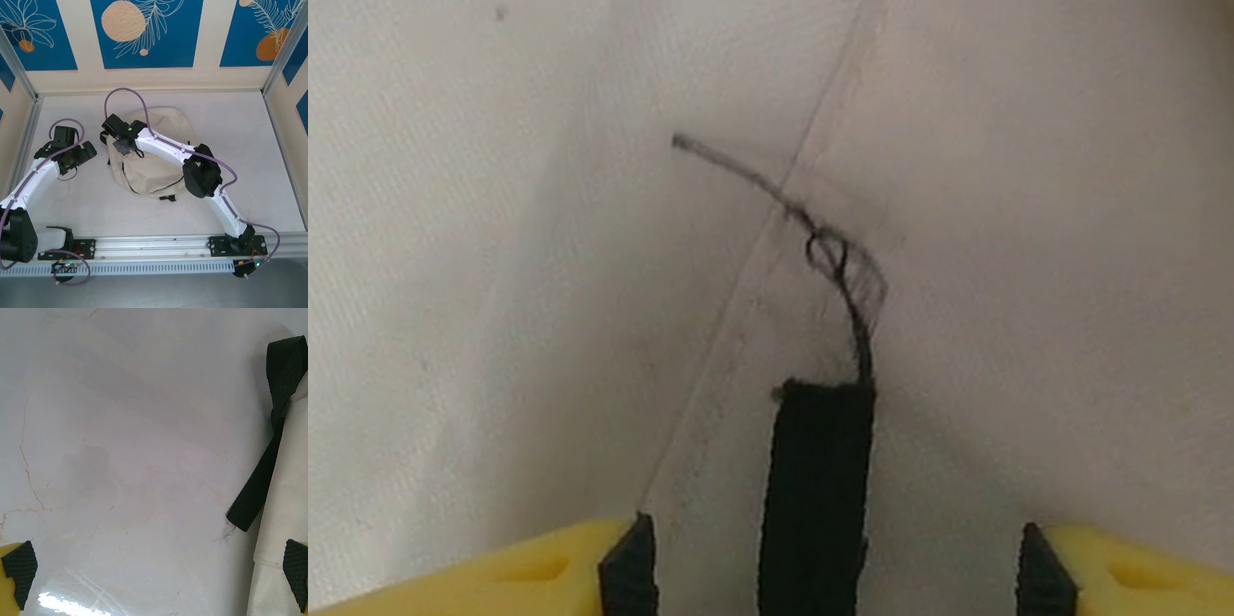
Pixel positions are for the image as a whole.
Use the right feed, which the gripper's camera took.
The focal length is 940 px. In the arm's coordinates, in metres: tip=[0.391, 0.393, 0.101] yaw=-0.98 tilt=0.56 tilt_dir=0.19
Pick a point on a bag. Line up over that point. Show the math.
Bag: pixel (1214, 137)
Spot straight below the gripper: (809, 530)
Gap right in the image ≈ 0.046 m
Gap up in the image ≈ 0.046 m
Image right, in the arm's axes = (cos(yaw), sin(yaw)) = (cos(-0.98), sin(-0.98)) = (0.557, -0.830)
Image up, in the arm's axes = (-sin(yaw), cos(yaw)) = (0.830, 0.557)
Move = gap right × image right + gap up × image up = 0.046 × (0.557, -0.830) + 0.046 × (0.830, 0.557) = (0.064, -0.013) m
New position = tip + move = (0.391, 0.393) + (0.064, -0.013) = (0.455, 0.380) m
Distance to move = √(0.064² + (-0.013)²) = 0.065 m
Lined up before the move (within 0.02 m)? 0.065 ≥ 0.02, so no
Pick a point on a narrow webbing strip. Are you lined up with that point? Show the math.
Narrow webbing strip: pixel (817, 519)
Spot straight below the gripper: (809, 530)
Gap right in the image ≈ 0.001 m
Gap up in the image ≈ 0.002 m
Image right, in the arm's axes = (cos(yaw), sin(yaw)) = (cos(-0.98), sin(-0.98)) = (0.557, -0.830)
Image up, in the arm's axes = (-sin(yaw), cos(yaw)) = (0.830, 0.557)
Move = gap right × image right + gap up × image up = 0.001 × (0.557, -0.830) + 0.002 × (0.830, 0.557) = (0.002, 0.000) m
New position = tip + move = (0.391, 0.393) + (0.002, 0.000) = (0.393, 0.393) m
Distance to move = √(0.002² + 0.000²) = 0.002 m
Lined up (within 0.02 m)? 0.002 < 0.02, so yes
